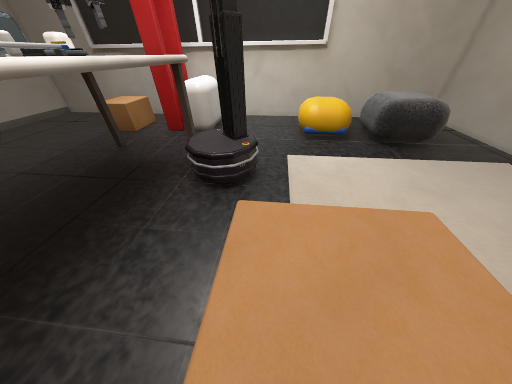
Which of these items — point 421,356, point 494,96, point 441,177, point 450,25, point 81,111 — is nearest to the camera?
point 421,356

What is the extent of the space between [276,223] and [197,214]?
2.434 feet

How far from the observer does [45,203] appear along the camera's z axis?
3.812 ft

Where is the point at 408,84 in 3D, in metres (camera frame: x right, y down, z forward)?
(1.966, -1.386, 2.329)

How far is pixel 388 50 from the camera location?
2.153 meters

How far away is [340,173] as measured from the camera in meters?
1.386

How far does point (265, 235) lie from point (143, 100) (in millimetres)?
2719

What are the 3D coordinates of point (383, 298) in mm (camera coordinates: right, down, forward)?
(214, 179, 303)

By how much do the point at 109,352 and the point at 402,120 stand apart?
2355mm

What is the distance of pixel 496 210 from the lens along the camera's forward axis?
1.046 metres

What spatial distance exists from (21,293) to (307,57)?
305.7 cm

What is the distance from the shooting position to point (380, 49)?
84.87 inches

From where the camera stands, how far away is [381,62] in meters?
2.227

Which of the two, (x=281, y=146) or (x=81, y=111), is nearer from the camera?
(x=281, y=146)

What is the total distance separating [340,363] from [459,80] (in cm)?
334.8

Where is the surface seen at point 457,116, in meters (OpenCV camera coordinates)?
(2.377, -0.891, 2.132)

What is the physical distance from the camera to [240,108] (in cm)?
120.3

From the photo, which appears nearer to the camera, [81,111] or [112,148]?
[112,148]

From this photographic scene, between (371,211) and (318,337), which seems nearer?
(318,337)

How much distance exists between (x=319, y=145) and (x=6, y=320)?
2.159 metres

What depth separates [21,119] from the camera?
247.7 centimetres

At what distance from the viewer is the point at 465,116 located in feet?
6.696

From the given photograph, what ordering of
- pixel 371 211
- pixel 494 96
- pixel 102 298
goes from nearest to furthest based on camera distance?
1. pixel 371 211
2. pixel 102 298
3. pixel 494 96
